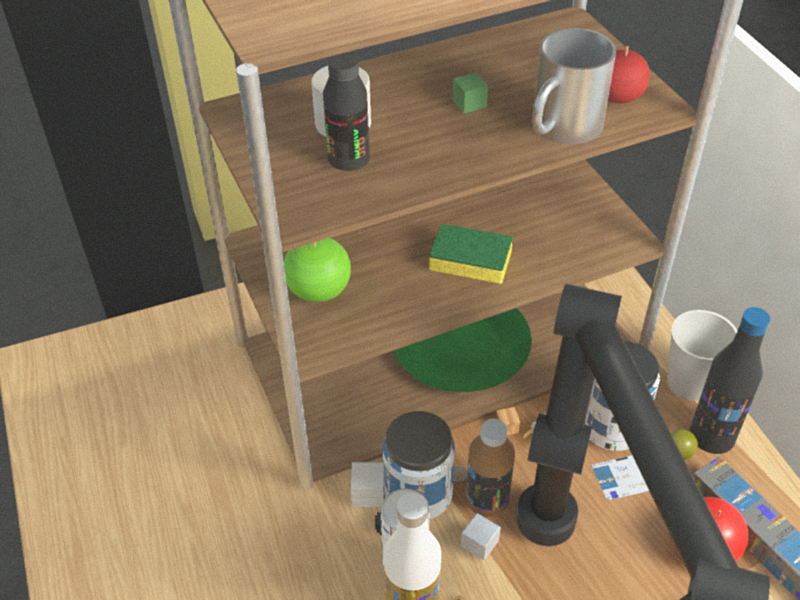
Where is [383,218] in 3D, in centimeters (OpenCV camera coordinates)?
(-1.6, -8.1, 98.6)

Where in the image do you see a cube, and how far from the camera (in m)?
(367, 484), 1.206 m

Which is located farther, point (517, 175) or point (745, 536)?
point (745, 536)

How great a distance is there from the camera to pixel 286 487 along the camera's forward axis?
125.1 centimetres

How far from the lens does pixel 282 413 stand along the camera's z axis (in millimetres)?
1321

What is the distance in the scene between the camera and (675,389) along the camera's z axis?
1.34 metres

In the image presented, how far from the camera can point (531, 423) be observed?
51.74 inches

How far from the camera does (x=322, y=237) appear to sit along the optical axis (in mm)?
969

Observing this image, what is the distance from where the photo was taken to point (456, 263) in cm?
119.5

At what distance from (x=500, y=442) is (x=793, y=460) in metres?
0.76

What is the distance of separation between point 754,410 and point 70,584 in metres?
1.15

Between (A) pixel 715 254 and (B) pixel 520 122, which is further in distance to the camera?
(A) pixel 715 254

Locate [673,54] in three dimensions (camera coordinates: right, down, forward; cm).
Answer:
(90.1, -80.9, 326.0)

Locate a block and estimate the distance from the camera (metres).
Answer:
(480,536), 1.163 metres

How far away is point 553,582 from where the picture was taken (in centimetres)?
115.7

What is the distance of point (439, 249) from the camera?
3.943 feet

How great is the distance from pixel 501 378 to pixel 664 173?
1.70 meters

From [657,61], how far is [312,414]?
7.658ft

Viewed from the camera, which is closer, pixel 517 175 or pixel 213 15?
pixel 213 15
